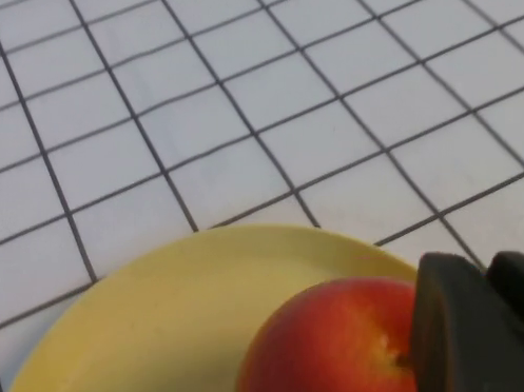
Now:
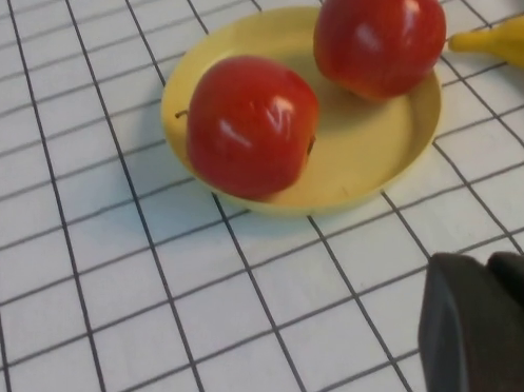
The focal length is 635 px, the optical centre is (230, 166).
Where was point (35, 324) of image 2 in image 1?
out of view
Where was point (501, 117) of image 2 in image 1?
out of view
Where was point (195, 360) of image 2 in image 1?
out of view
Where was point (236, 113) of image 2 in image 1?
out of view
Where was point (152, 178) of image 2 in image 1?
out of view
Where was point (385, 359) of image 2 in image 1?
out of view
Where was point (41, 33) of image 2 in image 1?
out of view
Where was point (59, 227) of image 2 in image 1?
out of view
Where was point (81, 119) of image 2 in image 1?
out of view
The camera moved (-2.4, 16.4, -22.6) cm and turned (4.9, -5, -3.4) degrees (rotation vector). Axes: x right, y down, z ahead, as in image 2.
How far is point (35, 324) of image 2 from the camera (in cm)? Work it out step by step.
In image 1: out of view, so can't triangulate
Estimated depth ~ 36.5 cm
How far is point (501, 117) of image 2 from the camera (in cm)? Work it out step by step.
In image 1: out of view, so can't triangulate
Estimated depth ~ 41.0 cm
